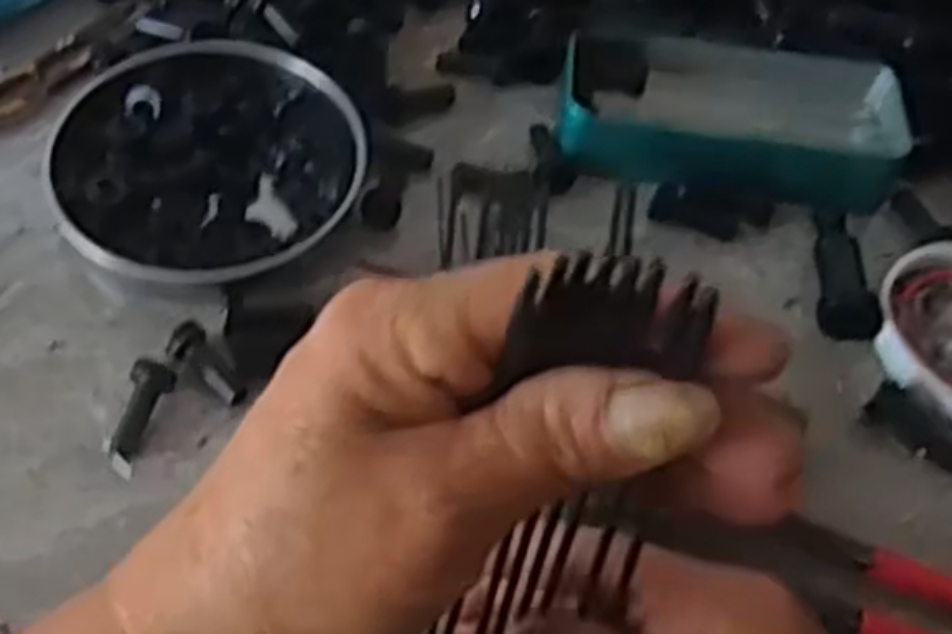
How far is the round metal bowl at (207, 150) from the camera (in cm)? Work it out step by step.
Edge pixels: (42, 164), (371, 164)
Physical size ≈ 14.7 cm
Size in pixels = 371 - 42 = 329 px
Focal length ≈ 1130 px
Depth = focal length · physical size / size in pixels = 1130 · 14.7 / 329 = 50.5 cm
